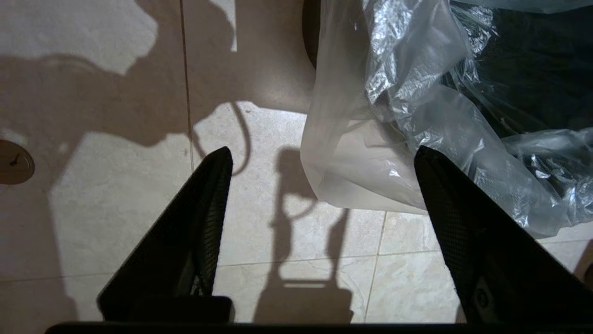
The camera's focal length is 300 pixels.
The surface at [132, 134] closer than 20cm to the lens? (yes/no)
no
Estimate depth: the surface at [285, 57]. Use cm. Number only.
38.8
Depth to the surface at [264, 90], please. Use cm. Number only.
39.8
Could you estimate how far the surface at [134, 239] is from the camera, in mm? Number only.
442
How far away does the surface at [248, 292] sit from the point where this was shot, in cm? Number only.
51.8
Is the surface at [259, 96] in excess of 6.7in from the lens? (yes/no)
yes
